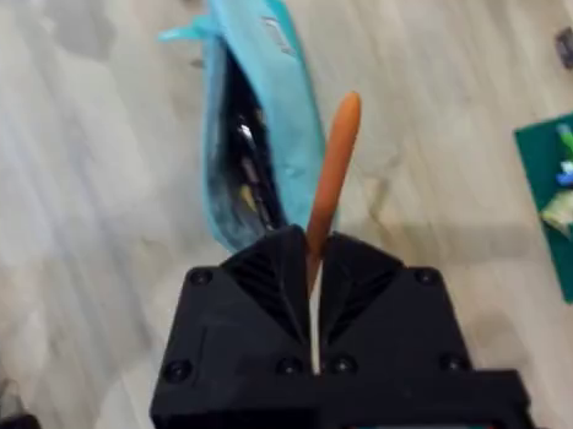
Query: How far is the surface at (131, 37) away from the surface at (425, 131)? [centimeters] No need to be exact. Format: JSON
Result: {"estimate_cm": 29}
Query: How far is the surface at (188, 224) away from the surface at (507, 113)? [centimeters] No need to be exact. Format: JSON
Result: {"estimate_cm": 31}
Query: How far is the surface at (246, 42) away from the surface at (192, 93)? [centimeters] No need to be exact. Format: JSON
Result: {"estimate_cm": 12}
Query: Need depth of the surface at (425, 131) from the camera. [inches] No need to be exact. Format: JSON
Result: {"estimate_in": 16}
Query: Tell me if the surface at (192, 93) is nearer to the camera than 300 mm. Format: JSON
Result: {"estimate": false}
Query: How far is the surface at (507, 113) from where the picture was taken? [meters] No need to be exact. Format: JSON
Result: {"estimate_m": 0.39}
